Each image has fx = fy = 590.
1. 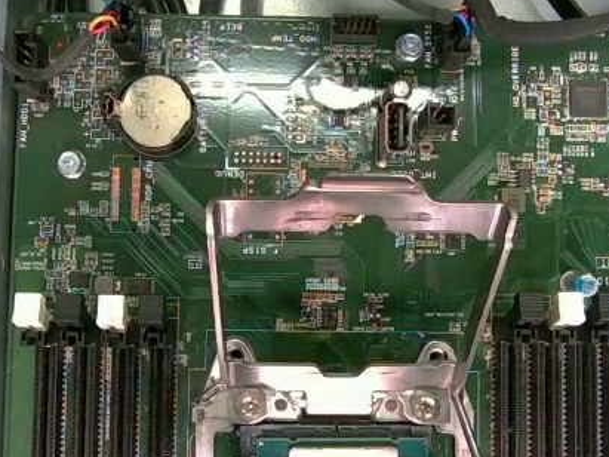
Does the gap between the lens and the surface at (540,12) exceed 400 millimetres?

No

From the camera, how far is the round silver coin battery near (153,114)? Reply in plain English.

Estimated at 160 millimetres.

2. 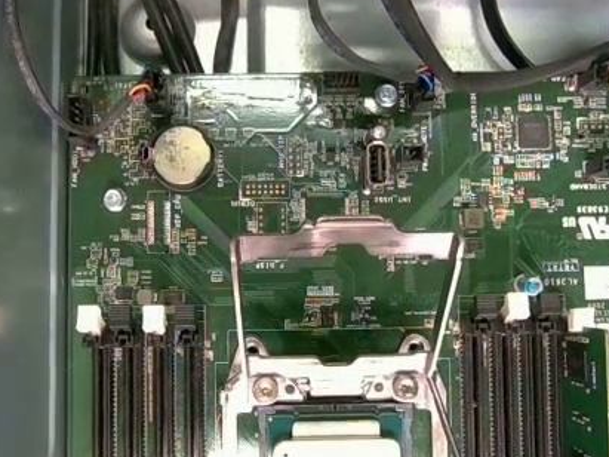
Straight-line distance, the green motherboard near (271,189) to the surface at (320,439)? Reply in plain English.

~85 millimetres

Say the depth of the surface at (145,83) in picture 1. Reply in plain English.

It's about 161 millimetres away.

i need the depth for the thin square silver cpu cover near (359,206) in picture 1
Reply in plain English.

162 millimetres or so.

